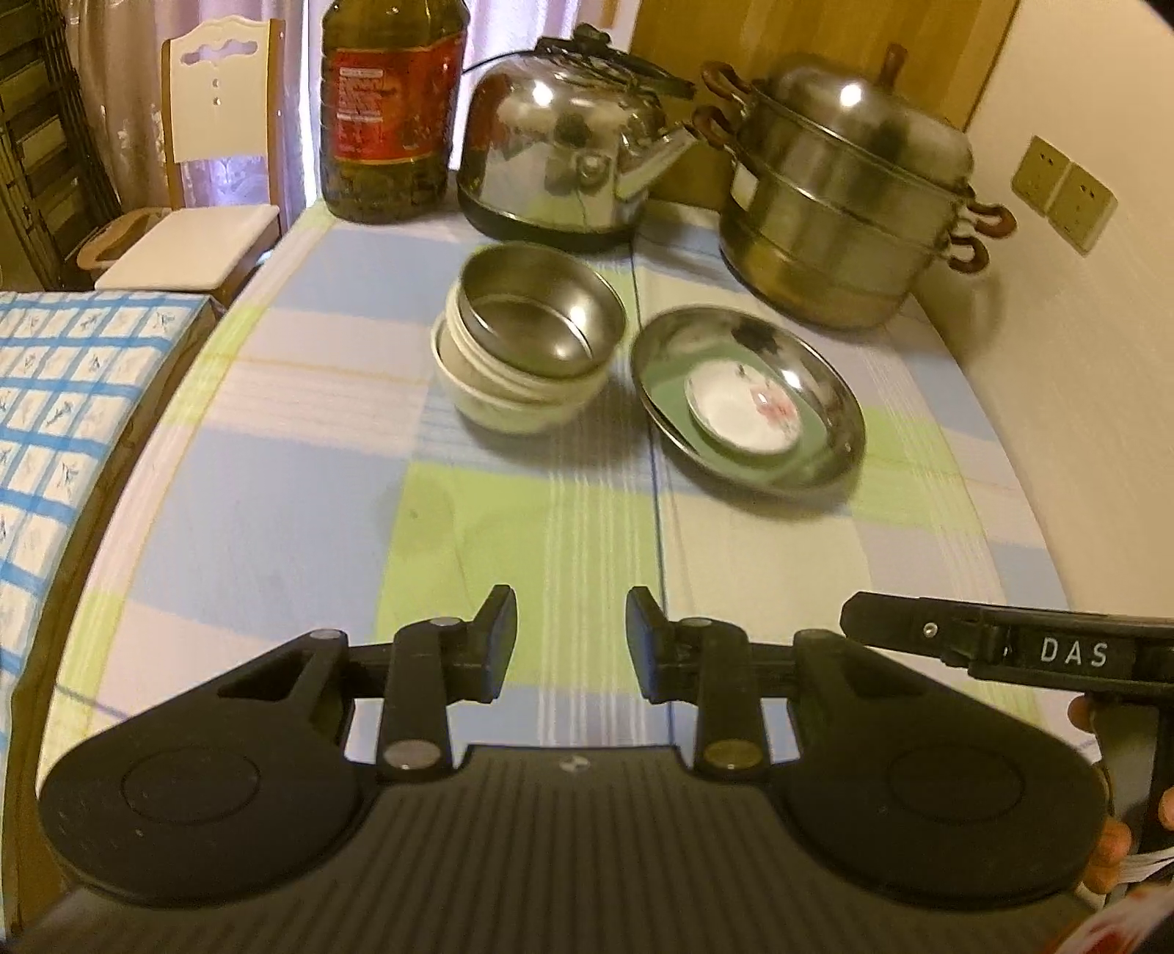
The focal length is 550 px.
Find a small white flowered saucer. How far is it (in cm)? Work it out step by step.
Location: (741, 407)
Edge pixels: (689, 375), (796, 440)
Span in the image = sqrt((796 - 689)^2 + (440 - 375)^2) = 125 px
Physical span ≈ 10.5 cm
Distance = focal length * physical span / span in the image = 550 * 10.5 / 125 = 46.2 cm
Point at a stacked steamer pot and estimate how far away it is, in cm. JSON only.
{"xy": [844, 220], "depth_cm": 46.0}
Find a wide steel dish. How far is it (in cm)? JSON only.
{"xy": [822, 381], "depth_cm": 47.0}
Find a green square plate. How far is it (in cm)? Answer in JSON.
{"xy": [811, 433], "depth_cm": 44.3}
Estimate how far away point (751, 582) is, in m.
0.361
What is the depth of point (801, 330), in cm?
56.6
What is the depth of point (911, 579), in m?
0.382
